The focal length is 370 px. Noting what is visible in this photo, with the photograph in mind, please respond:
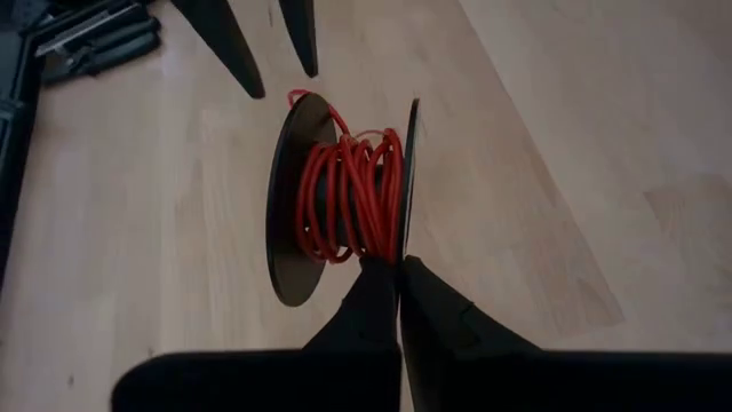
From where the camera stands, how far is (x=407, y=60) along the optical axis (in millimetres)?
315

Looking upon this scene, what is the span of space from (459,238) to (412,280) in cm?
17.1

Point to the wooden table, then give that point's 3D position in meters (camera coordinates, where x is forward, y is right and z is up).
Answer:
[549,172], at (0.250, 0.123, 0.025)

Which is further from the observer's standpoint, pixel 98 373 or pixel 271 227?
pixel 98 373

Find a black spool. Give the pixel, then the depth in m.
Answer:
[344,198], 0.109 m

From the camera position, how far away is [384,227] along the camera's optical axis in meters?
0.105

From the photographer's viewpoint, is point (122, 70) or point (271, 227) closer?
point (271, 227)

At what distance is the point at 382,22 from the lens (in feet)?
1.112

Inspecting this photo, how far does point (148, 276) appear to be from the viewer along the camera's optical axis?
11.89 inches

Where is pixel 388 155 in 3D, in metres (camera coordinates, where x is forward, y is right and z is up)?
(0.114, 0.006, 0.017)

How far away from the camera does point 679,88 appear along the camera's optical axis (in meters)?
0.248

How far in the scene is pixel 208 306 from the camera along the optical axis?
278mm

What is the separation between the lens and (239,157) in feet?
1.061

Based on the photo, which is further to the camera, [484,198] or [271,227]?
[484,198]

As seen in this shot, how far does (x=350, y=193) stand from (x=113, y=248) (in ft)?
1.003

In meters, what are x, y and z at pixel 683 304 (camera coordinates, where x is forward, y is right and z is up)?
(0.204, 0.176, -0.053)

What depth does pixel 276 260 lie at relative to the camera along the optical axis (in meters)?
0.105

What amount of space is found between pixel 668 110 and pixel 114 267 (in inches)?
17.27

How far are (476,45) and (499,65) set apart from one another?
0.029 m
